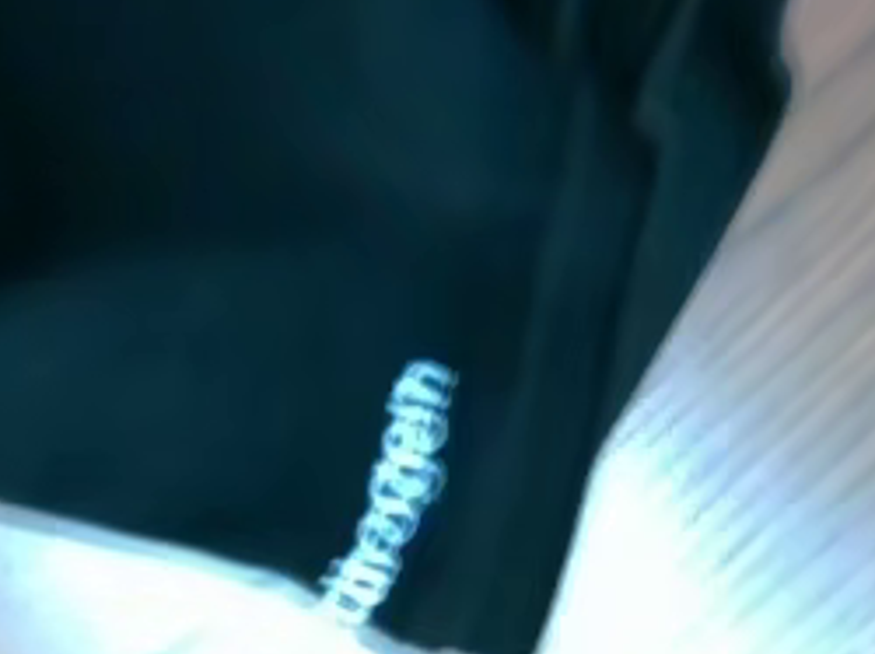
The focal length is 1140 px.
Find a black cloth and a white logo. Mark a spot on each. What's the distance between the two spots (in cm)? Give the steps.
Black cloth: pixel (127, 180), depth ≈ 14.8 cm
White logo: pixel (407, 473), depth ≈ 16.7 cm
Difference in the image plane ≈ 5.4 cm
Depth difference = 16.7 - 14.8 = 1.9 cm
Straight-line distance = √(difference in the image plane² + depth difference²) = √(5.4² + 1.9²) = 5.7 cm
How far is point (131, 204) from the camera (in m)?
0.148
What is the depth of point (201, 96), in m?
0.147
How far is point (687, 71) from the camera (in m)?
0.145
